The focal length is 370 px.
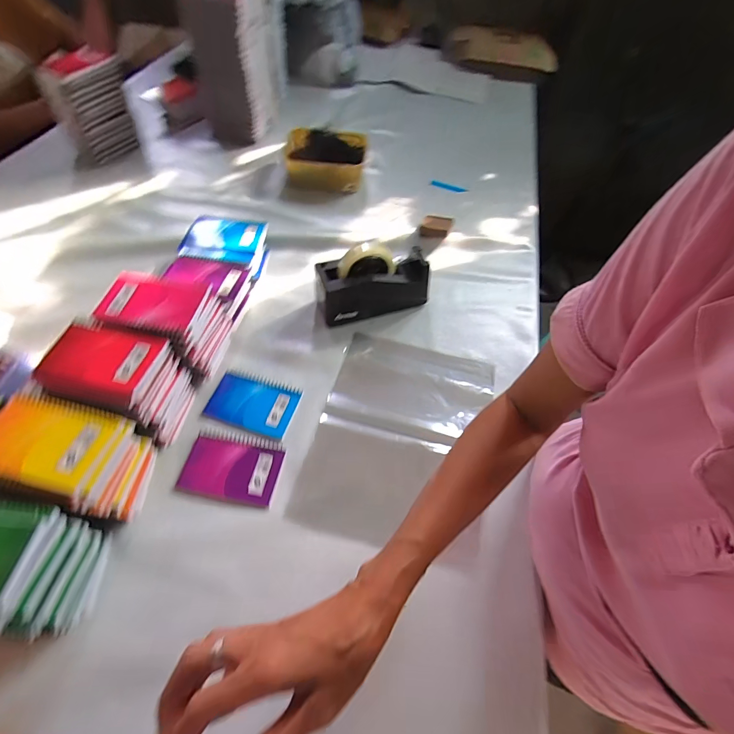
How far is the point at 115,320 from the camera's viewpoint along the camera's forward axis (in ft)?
1.618

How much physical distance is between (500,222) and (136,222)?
0.841m

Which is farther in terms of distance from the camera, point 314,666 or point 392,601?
point 392,601

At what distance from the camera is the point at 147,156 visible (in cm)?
100.9

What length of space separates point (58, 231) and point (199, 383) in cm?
50.6

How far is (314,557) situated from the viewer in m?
0.452

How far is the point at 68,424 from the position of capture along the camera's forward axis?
1.343ft

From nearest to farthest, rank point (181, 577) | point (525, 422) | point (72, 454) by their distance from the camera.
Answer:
1. point (525, 422)
2. point (72, 454)
3. point (181, 577)

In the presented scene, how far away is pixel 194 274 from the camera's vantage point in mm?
656

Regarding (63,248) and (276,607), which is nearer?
(276,607)

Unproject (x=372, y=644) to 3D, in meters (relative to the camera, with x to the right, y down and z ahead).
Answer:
(0.004, 0.176, 0.232)

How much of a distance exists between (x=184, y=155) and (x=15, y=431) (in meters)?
0.895

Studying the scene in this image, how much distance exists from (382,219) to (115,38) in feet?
5.390

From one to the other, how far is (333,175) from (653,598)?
93.4 centimetres

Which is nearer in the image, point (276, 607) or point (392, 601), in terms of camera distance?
point (392, 601)

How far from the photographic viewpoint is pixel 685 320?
0.618 feet

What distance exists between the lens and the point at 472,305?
726 mm

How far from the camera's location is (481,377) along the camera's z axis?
2.060 ft

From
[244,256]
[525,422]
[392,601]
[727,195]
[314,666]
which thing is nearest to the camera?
[727,195]

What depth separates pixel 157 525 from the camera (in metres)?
0.461

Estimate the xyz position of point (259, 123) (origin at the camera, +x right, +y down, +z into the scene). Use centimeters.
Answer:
(-32.0, -72.3, 108.7)

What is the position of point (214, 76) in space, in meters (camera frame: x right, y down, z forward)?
(-0.392, -0.748, 0.943)

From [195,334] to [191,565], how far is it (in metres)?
0.294
